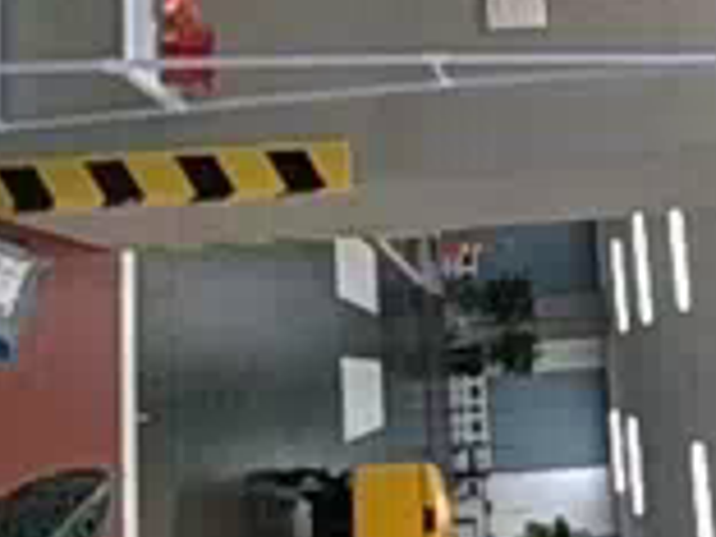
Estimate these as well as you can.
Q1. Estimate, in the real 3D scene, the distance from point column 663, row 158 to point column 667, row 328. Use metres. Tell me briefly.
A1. The distance separating point column 663, row 158 and point column 667, row 328 is roughly 7.65 meters.

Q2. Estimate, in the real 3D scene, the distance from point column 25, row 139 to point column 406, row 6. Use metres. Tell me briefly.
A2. The distance separating point column 25, row 139 and point column 406, row 6 is roughly 0.83 meters.

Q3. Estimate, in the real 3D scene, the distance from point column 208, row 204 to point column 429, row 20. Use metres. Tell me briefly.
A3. The distance separating point column 208, row 204 and point column 429, row 20 is roughly 0.66 meters.

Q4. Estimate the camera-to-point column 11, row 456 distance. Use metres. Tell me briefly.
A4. The distance between the lens and point column 11, row 456 is 2.35 meters.

